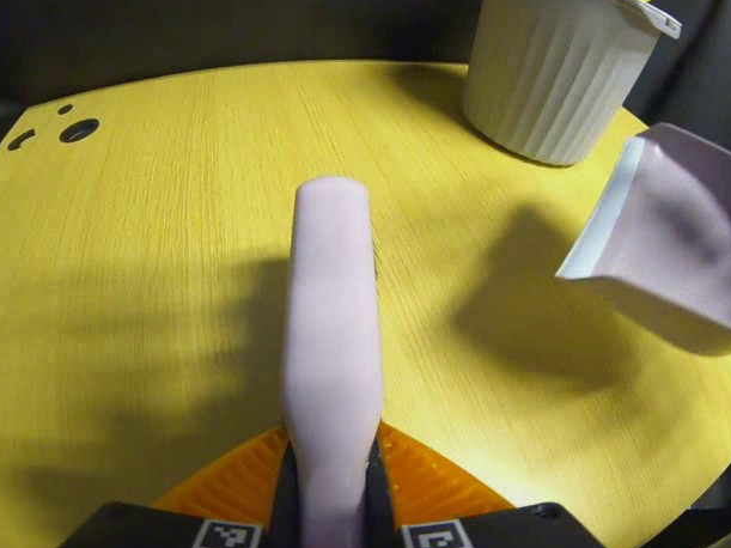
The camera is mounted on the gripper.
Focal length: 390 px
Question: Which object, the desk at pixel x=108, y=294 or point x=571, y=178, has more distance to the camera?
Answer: point x=571, y=178

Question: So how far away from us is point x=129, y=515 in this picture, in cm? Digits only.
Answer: 6

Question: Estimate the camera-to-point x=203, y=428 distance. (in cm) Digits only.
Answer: 16

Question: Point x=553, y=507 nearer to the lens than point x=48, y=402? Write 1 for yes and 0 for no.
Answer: 1

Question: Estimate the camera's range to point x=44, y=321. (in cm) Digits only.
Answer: 17

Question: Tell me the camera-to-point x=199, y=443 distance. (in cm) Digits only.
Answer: 16

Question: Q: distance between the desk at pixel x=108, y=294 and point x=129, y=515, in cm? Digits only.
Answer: 18

